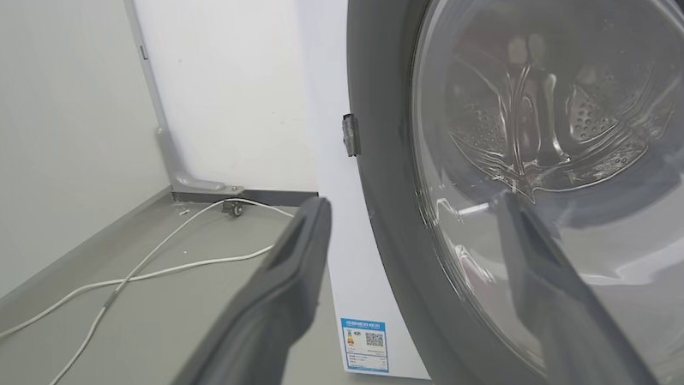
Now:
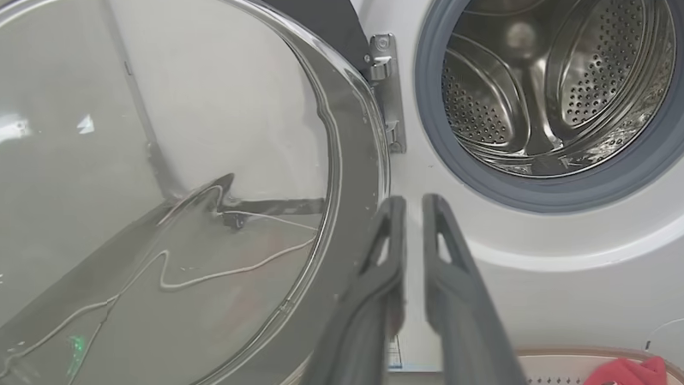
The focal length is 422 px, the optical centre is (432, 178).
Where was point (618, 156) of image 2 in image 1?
[618, 177]
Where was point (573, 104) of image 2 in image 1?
[582, 120]
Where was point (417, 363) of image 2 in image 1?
[402, 369]
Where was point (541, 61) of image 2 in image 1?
[552, 75]
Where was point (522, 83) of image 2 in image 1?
[535, 94]
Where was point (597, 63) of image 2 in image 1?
[608, 80]
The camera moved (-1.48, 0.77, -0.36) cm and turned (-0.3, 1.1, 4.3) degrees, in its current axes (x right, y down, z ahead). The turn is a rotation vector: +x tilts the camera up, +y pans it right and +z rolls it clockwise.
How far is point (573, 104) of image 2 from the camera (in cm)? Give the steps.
In image 1: (582, 120)
Lens distortion: small
Without the rotation = (582, 120) rotated by (0.3, -1.1, -4.3) degrees = (568, 107)
Parallax in x = 568 − 573 = -5 px, too small to triangulate
Depth ≈ 85.1 cm
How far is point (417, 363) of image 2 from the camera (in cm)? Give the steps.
In image 1: (402, 369)
Lens distortion: small
Without the rotation = (402, 369) rotated by (0.3, -1.1, -4.3) degrees = (408, 369)
Parallax in x = 408 − 417 = -9 px, too small to triangulate
Depth ≈ 68.2 cm
